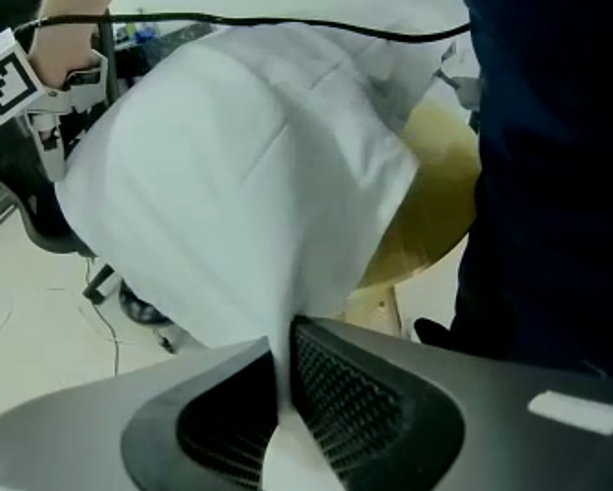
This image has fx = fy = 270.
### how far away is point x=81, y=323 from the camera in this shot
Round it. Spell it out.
one hundred centimetres

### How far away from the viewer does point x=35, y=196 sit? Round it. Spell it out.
fifty-four centimetres

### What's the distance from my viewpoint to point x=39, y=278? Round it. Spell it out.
one hundred seventeen centimetres

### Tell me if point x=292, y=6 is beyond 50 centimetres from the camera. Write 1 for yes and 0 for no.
1

